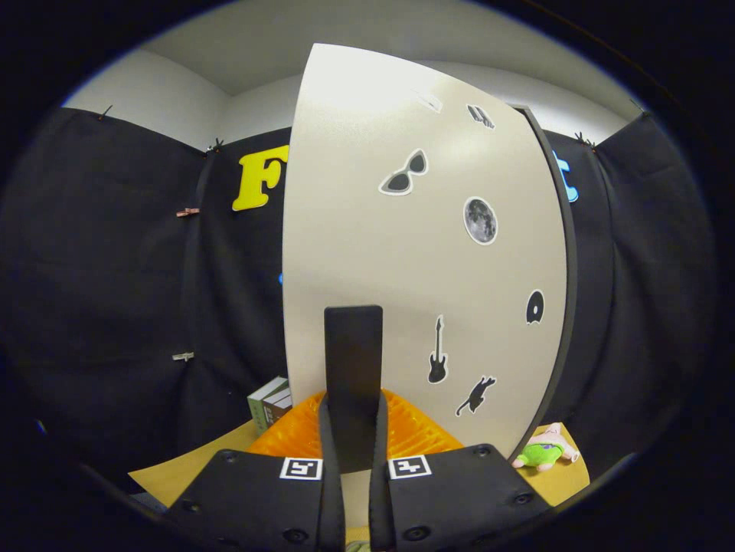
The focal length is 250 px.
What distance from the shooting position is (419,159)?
0.493ft

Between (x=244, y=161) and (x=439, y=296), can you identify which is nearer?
(x=439, y=296)

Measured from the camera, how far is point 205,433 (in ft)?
2.347

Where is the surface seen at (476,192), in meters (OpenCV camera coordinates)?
(0.076, -0.068, 0.155)

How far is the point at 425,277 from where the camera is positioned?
0.495 ft

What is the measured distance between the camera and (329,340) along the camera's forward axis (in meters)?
0.117

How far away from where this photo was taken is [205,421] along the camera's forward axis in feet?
2.526

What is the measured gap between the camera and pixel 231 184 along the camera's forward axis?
2.906 feet

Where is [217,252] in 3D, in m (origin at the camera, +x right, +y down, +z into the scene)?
(-0.613, -0.116, 0.894)

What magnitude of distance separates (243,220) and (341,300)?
90.8 cm

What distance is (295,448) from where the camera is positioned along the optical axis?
74mm

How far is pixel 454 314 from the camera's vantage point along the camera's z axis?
0.505ft

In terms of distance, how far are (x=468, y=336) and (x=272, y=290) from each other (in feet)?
2.647

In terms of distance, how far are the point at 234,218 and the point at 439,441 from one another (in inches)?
40.83

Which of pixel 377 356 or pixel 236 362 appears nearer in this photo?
pixel 377 356

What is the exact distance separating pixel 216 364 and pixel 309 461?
1110mm

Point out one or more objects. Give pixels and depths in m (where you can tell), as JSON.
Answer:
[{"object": "table", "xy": [181, 474]}, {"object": "cabinet door", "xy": [395, 253], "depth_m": 0.147}]

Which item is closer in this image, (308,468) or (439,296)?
(308,468)
